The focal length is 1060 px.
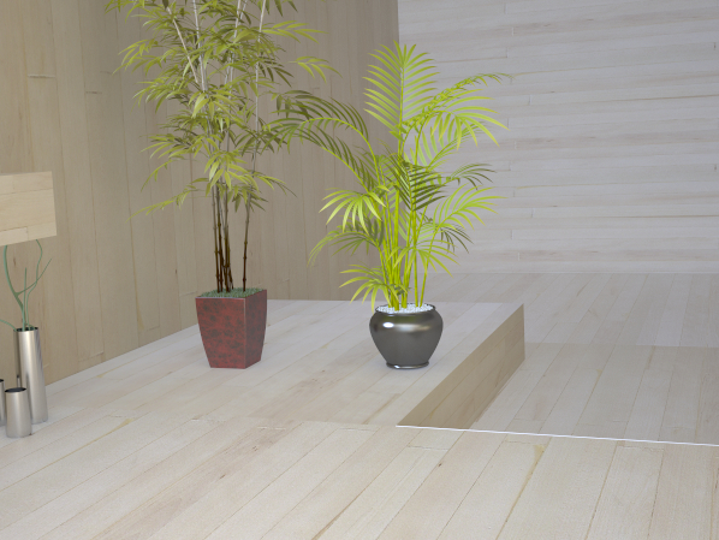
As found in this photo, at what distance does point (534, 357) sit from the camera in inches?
199

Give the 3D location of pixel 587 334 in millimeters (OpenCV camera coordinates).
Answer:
(1153, 330, 5527)

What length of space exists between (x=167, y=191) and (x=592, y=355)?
211 centimetres

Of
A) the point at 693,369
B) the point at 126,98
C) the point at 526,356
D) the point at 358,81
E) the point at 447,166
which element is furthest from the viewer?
the point at 447,166

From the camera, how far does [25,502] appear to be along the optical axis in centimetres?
250

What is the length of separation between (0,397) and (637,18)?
5.51 m

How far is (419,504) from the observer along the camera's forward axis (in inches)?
95.1

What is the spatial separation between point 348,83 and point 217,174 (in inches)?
129

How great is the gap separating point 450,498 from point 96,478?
2.95 ft

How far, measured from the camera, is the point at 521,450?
279cm

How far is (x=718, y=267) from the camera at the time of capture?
7.40m

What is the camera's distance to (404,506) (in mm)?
2405

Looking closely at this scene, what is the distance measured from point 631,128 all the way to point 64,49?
4.68 metres

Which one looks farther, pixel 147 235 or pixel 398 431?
pixel 147 235

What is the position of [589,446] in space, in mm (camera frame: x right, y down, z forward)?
(589, 455, 2801)

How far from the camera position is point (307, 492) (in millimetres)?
2517

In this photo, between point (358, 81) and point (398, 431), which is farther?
point (358, 81)

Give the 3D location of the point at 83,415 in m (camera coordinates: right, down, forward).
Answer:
(-0.86, 0.46, 3.28)

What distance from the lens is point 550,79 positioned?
7.57 meters

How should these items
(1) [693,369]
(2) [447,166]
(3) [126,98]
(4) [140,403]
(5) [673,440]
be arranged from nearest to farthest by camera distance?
(4) [140,403] → (5) [673,440] → (3) [126,98] → (1) [693,369] → (2) [447,166]

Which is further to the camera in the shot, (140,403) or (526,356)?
(526,356)

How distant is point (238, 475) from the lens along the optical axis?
2.65m

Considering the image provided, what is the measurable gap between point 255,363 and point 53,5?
1.49 metres
